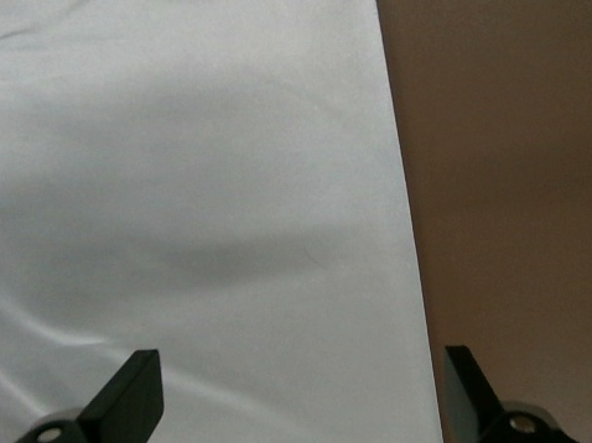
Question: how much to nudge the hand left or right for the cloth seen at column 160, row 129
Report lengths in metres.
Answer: 0.092m to the left, roughly.

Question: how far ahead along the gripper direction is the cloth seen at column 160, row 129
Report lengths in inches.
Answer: Roughly 5.2in ahead of the tips.

